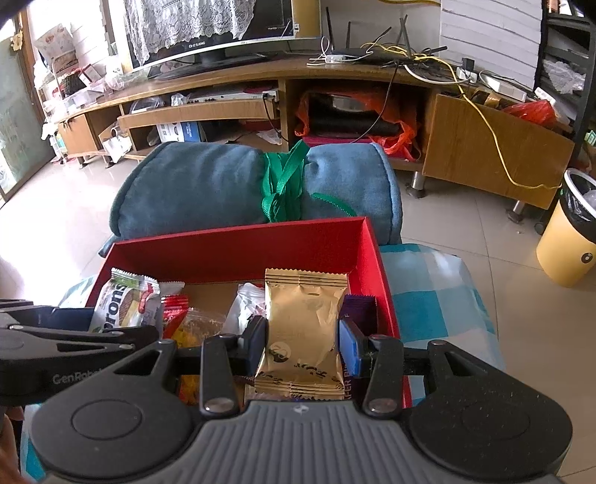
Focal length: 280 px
### Less than 19 cm between the lens and the spot at pixel <196, 227>?
Nope

### Checking: how far is the spot at pixel <133, 172> from my camera right now in centimetres? A rough figure will do.
30 cm, roughly.

### Need depth of the tablecloth at pixel <428, 294> from the camera. Answer in centimetres. A rough figure will do.
Estimated at 27 cm.

### Which sits closer to the camera, the spot at pixel <234, 125> or the cushion at pixel <194, 186>, in this frame?
The nearer one is the cushion at pixel <194, 186>.

### How far does the pouch at pixel <304, 331> lie from the point of view of this shot in centimetres? A rough figure will do.
14 cm, roughly.

### how about the spot at pixel <252, 332>, is it farther than 8.6 cm from the camera
Yep

### Depth estimate for the spot at pixel <117, 292>, please. Answer in centimetres. A rough figure will do.
The camera is 18 cm from the spot at pixel <117, 292>.

### Say the depth of the spot at pixel <290, 126>. Answer in centimetres. A rough figure will do.
It's roughly 75 cm from the lens.

